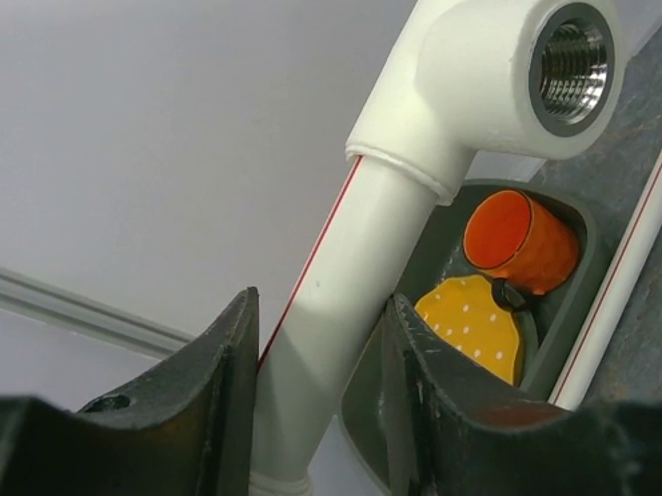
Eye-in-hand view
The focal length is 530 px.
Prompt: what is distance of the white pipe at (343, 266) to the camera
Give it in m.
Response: 0.135

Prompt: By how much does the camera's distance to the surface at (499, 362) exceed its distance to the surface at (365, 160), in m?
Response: 0.389

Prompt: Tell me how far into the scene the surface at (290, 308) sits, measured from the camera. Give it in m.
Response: 0.140

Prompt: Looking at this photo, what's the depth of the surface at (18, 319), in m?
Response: 0.572

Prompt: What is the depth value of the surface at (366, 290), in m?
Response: 0.136

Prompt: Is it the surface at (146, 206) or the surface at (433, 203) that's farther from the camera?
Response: surface at (146, 206)

